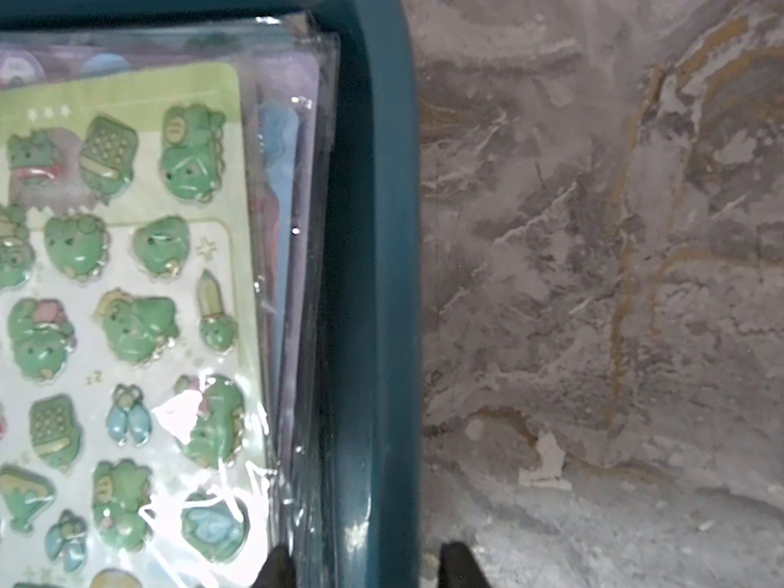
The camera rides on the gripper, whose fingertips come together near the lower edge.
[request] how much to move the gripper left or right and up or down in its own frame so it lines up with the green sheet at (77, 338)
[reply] 2.7 inches to the left, then 0.9 inches up.
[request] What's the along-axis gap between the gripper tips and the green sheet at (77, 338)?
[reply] 1.5 inches.
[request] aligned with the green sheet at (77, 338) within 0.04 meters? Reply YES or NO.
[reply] NO.
